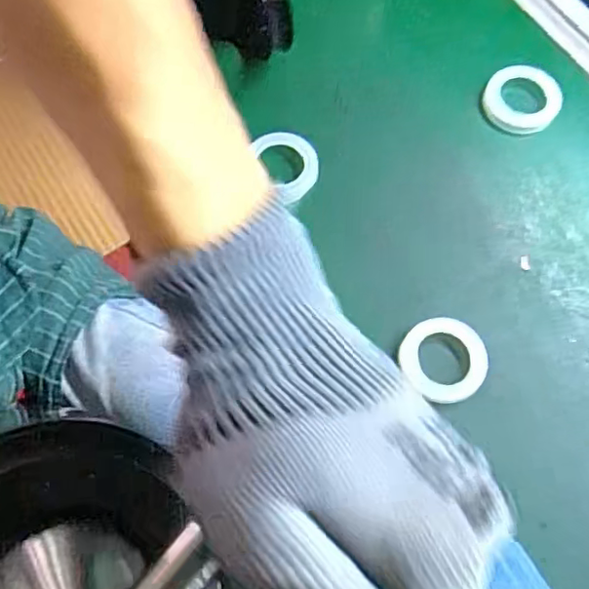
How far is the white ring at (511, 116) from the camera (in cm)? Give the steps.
Edge pixels: (480, 99), (563, 99)
Real size: about 6.6 cm
Size in the image = 563 - 480 = 83 px
Focal length: about 610 px
Depth = focal length * real size / size in the image = 610 * 6.6 / 83 = 48.5 cm
